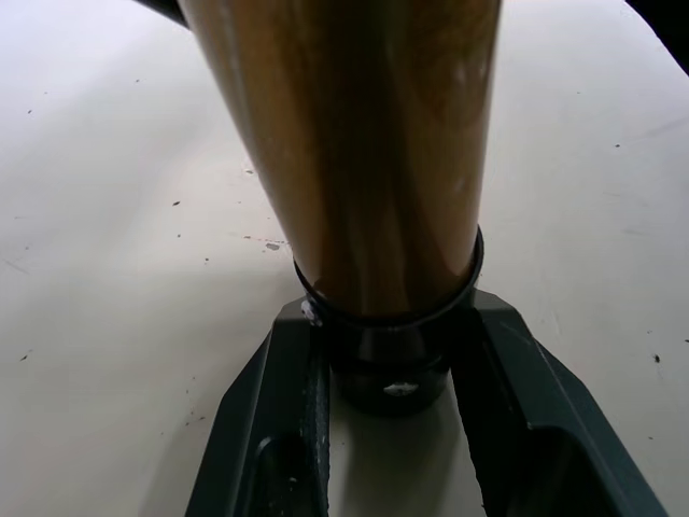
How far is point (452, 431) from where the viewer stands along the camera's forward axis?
8.9 centimetres

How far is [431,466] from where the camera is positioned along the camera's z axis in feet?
0.280

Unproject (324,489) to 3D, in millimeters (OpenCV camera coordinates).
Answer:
(-3, 37, 67)

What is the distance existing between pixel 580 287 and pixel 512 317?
5.5 cm

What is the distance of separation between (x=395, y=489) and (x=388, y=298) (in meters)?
0.044

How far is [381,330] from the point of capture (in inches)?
2.64

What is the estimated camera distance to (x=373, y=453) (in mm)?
88

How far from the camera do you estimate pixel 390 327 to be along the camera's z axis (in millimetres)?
67

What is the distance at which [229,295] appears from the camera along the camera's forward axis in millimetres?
116

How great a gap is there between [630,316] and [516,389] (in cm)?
6.7

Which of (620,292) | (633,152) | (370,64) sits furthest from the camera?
(633,152)

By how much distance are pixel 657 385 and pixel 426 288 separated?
71 mm

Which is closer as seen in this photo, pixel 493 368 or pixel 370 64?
pixel 370 64

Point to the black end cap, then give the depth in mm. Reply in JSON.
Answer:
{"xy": [390, 373], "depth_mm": 76}

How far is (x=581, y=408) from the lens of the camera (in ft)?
0.199

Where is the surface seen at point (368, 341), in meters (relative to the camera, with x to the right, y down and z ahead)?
(0.004, 0.014, 0.070)

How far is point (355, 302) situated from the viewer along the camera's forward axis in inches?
2.57

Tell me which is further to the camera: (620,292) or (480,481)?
(620,292)
